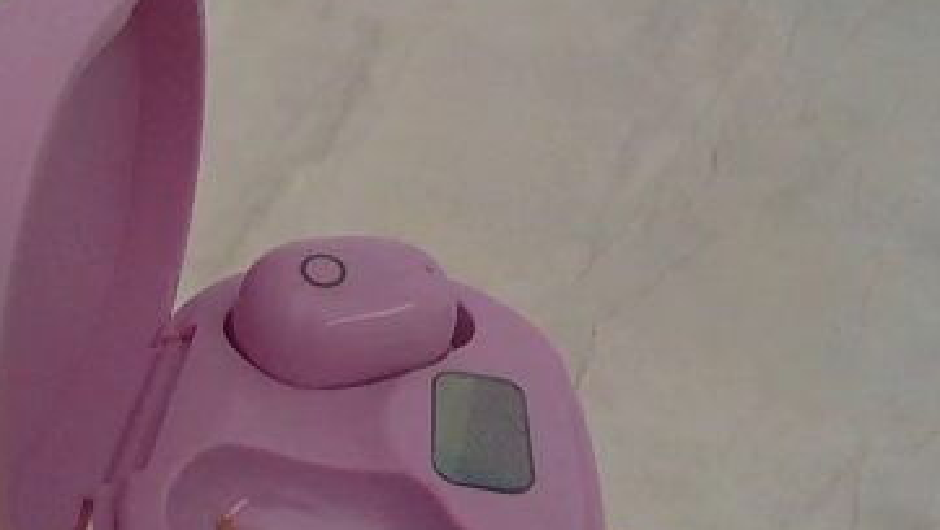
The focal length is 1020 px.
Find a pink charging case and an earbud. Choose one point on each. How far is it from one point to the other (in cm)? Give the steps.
Pink charging case: pixel (325, 458), depth ~ 8.3 cm
Earbud: pixel (344, 313), depth ~ 9.1 cm
Offset in the image plane ~ 1.1 cm
Depth offset = 9.1 - 8.3 = 0.8 cm
Straight-line distance = sqrt(offset in the image plane**2 + depth offset**2) = sqrt(1.1**2 + 0.8**2) = 1.4 cm
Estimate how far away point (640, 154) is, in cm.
38.4
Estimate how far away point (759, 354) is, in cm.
32.3
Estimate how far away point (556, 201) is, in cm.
36.7
